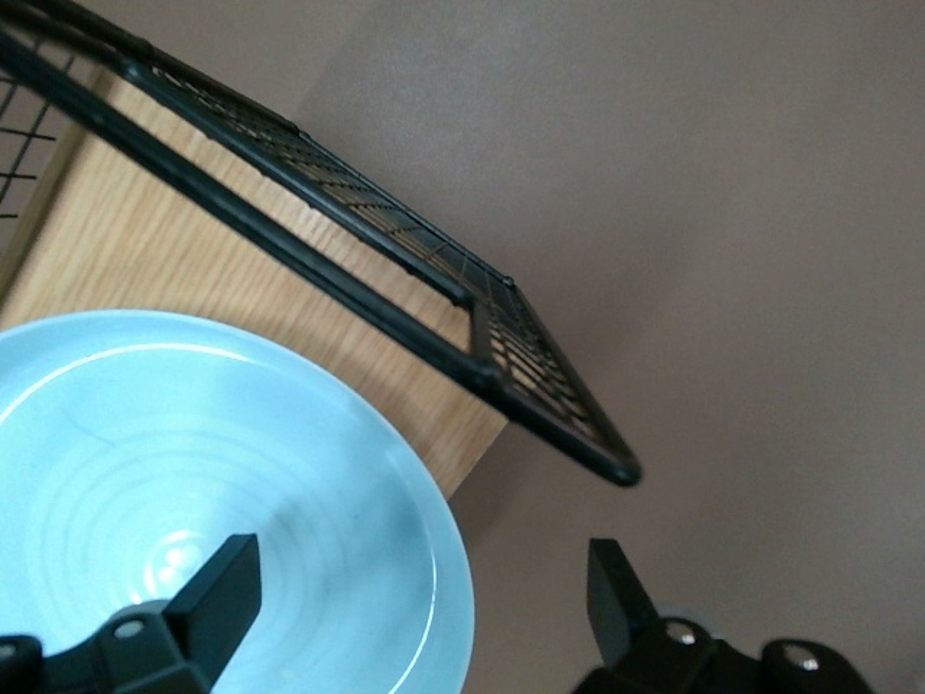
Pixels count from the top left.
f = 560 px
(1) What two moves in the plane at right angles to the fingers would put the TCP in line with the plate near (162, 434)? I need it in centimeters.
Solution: left: 8 and up: 3
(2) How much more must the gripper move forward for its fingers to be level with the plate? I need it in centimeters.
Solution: 1
